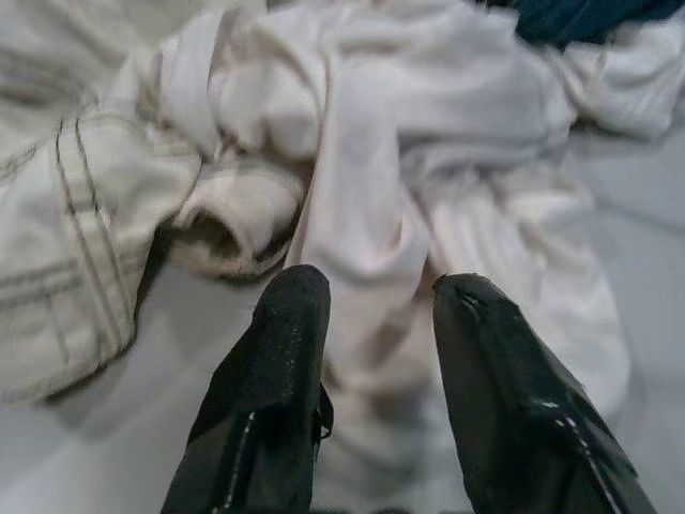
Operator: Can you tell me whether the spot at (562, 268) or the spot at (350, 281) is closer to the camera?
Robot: Looks like the spot at (350, 281).
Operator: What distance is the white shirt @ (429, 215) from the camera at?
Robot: Around 15.1 centimetres.
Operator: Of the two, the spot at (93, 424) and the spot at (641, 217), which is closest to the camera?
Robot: The spot at (93, 424) is the nearer one.
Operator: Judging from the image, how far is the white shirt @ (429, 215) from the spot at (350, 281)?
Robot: Estimated: 4.1 centimetres.
